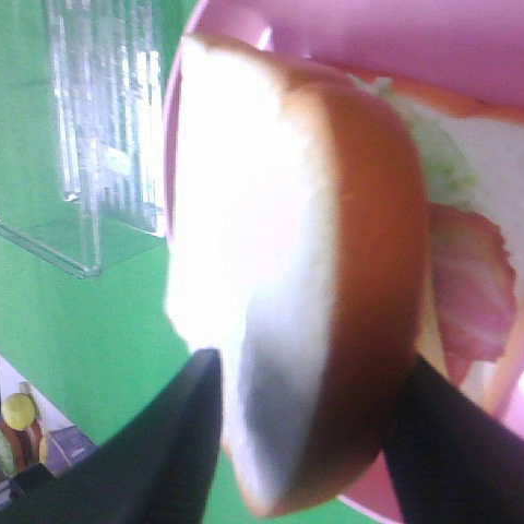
[request] What is the fingertip distance to the green cloth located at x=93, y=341?
(a) 12.2 inches
(b) 6.1 inches
[reply] (a)
